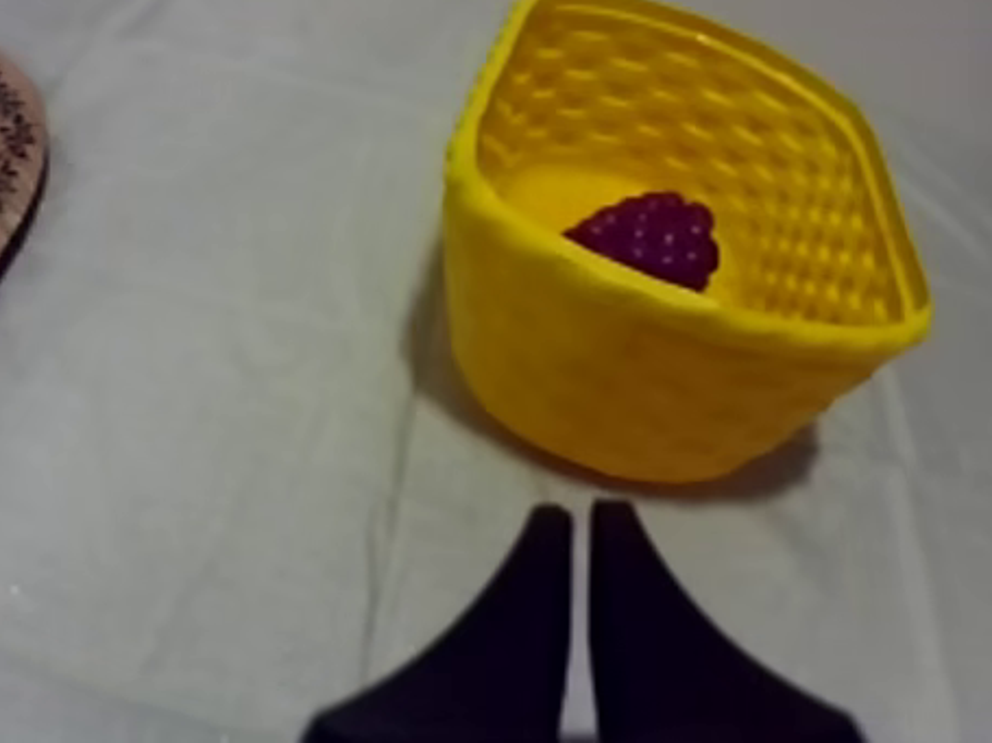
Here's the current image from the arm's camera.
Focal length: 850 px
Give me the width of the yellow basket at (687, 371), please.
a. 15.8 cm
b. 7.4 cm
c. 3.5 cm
a
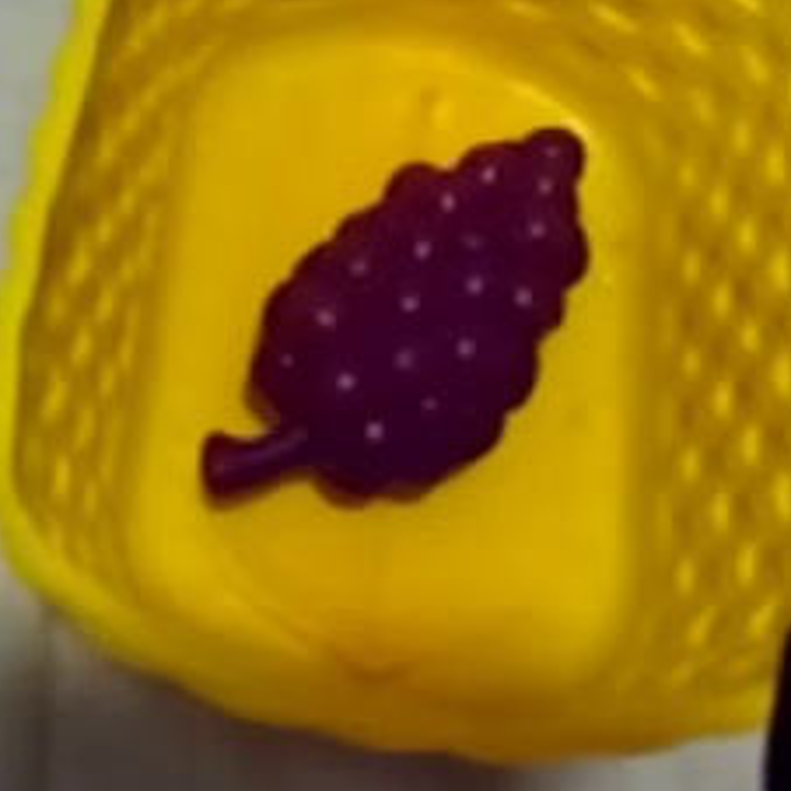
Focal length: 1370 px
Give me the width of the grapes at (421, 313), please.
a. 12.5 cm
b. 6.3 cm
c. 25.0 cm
b
